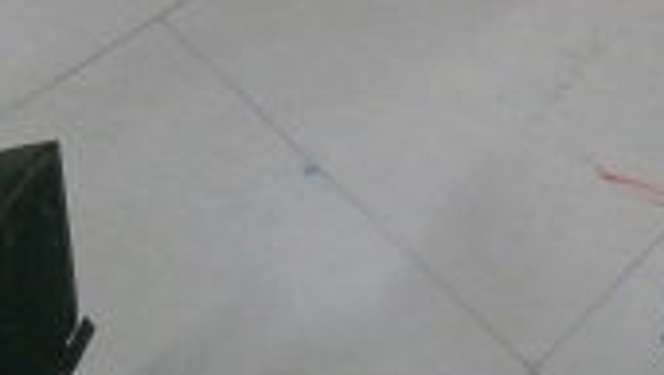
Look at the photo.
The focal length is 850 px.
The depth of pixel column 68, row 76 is 6.1in.
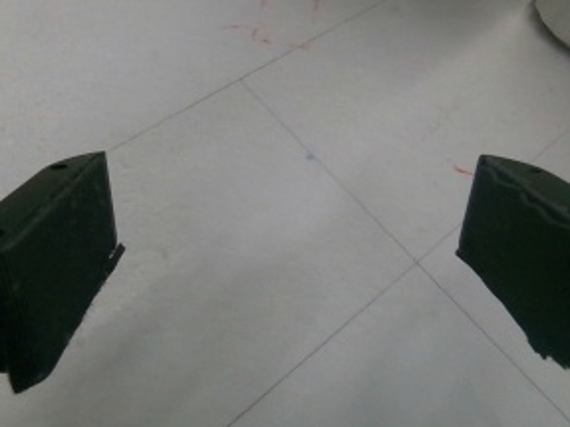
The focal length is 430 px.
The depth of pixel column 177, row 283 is 5.0in.
